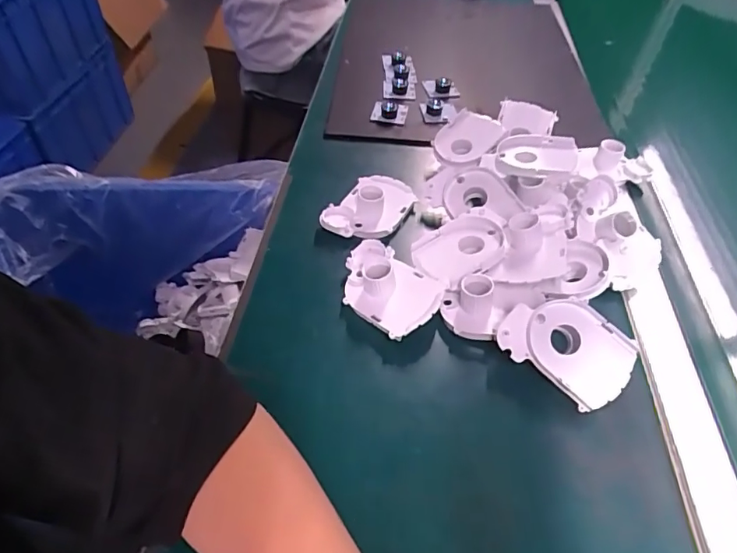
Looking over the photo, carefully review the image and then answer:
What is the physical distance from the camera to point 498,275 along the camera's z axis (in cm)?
43.8

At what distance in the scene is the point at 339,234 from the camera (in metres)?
0.50

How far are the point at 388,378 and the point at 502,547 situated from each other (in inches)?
5.58

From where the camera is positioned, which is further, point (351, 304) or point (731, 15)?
point (731, 15)

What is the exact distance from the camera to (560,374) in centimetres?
39.1

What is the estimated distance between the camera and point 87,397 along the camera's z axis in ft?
0.80

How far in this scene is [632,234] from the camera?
443 millimetres

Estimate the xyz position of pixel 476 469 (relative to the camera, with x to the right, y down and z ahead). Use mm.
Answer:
(77, 137, 357)

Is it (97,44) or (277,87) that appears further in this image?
(97,44)

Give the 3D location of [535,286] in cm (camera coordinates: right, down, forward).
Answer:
(14.4, 0.8, 43.3)

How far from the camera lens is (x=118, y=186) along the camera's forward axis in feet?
2.46

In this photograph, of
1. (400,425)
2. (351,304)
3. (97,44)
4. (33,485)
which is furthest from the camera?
(97,44)

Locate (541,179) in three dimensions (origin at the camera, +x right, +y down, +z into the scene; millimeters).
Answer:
(174, -97, 504)

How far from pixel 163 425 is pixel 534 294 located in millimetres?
309

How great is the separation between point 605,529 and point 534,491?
0.160 ft

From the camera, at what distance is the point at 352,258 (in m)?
0.47

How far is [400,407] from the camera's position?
0.39m

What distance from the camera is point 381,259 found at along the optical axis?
0.44 metres

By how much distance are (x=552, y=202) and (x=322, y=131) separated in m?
0.30

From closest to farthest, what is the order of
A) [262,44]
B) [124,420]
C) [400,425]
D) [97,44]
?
[124,420]
[400,425]
[262,44]
[97,44]

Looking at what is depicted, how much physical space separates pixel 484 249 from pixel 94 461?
339 mm

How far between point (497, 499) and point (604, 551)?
0.235 ft
